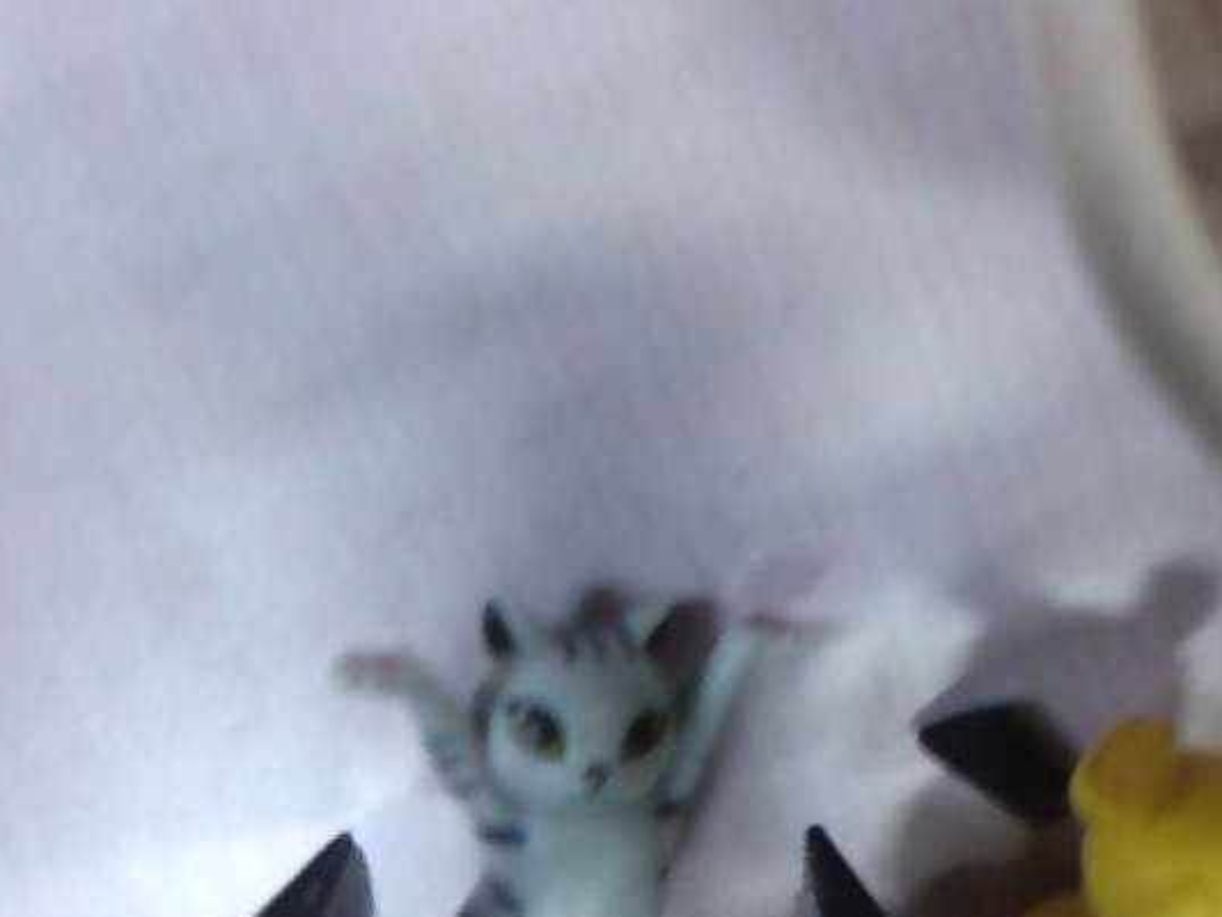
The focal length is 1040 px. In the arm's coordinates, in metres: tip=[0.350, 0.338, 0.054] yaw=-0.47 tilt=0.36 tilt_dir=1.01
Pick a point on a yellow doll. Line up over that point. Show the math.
Yellow doll: pixel (1193, 853)
Where the gripper would land: (592, 840)
Offset right in the picture ≈ 0.053 m
Offset up in the picture ≈ 0.001 m
Picture right, in the arm's axes = (cos(yaw), sin(yaw)) = (cos(-0.47), sin(-0.47)) = (0.892, -0.453)
Picture up, in the arm's axes = (-sin(yaw), cos(yaw)) = (0.453, 0.892)
Move = offset right · picture right + offset up · picture up = 0.053 · (0.892, -0.453) + 0.001 · (0.453, 0.892) = (0.048, -0.023) m
Goal = tip + move = (0.350, 0.338) + (0.048, -0.023) = (0.398, 0.315) m
Distance to move = √(0.048² + (-0.023)²) = 0.053 m
Already lined up (within 0.02 m)? 0.053 ≥ 0.02, so no
